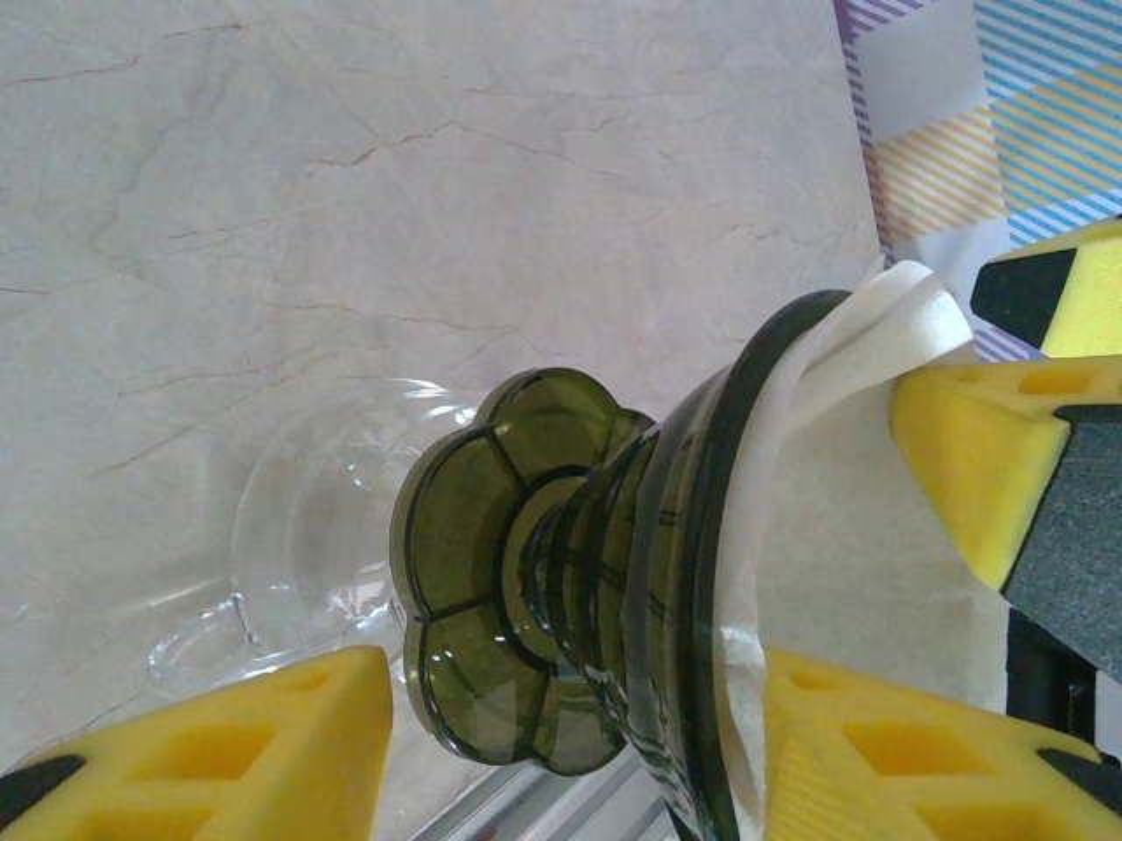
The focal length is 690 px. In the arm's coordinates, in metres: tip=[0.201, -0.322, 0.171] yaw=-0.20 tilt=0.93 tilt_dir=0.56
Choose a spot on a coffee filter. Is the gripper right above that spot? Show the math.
Coffee filter: at (851, 526)
Where the gripper would land: (194, 594)
Error right in the image ~ 0.068 m
Error up in the image ~ 0.019 m
Image right, in the arm's axes = (cos(yaw), sin(yaw)) = (cos(-0.20), sin(-0.20)) = (0.980, -0.199)
Image up, in the arm's axes = (-sin(yaw), cos(yaw)) = (0.199, 0.980)
Move = error right * image right + error up * image up = 0.068 * (0.980, -0.199) + 0.019 * (0.199, 0.980) = (0.070, 0.005) m
Goal = tip + move = (0.201, -0.322) + (0.070, 0.005) = (0.271, -0.317) m
Distance to move = sqrt(0.070**2 + 0.005**2) = 0.070 m
Lined up (within 0.02 m)? 0.070 >= 0.02, so no
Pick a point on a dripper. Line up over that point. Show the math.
Dripper: at (577, 579)
Where the gripper would land: (194, 594)
Error right in the image ~ 0.025 m
Error up in the image ~ 0.010 m
Image right, in the arm's axes = (cos(yaw), sin(yaw)) = (cos(-0.20), sin(-0.20)) = (0.980, -0.199)
Image up, in the arm's axes = (-sin(yaw), cos(yaw)) = (0.199, 0.980)
Move = error right * image right + error up * image up = 0.025 * (0.980, -0.199) + 0.010 * (0.199, 0.980) = (0.026, 0.005) m
Goal = tip + move = (0.201, -0.322) + (0.026, 0.005) = (0.227, -0.317) m
Distance to move = sqrt(0.026**2 + 0.005**2) = 0.026 m
Already lined up (within 0.02 m)? 0.026 >= 0.02, so no
